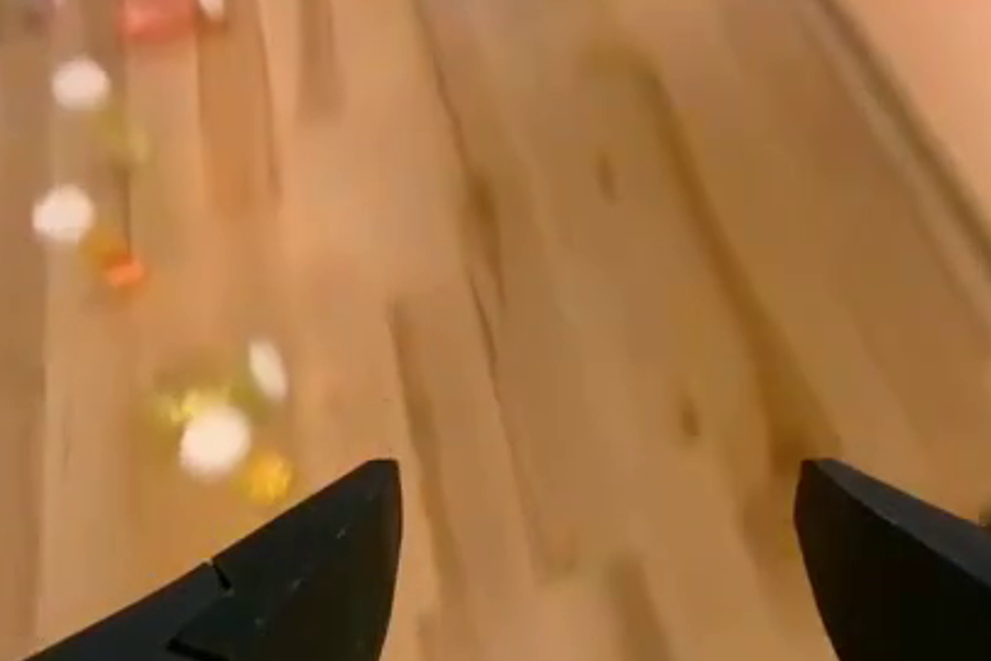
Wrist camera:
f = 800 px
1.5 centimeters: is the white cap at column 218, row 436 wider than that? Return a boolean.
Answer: True
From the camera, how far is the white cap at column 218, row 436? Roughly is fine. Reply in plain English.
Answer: Relative to the camera, the white cap at column 218, row 436 sits at a depth of 38 centimeters.
